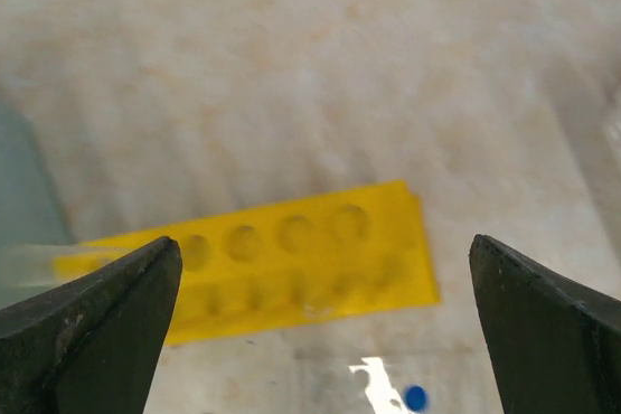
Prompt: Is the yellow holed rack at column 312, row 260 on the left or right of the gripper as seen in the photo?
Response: Left.

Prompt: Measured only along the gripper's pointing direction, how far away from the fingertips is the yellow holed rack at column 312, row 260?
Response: 0.061 metres.

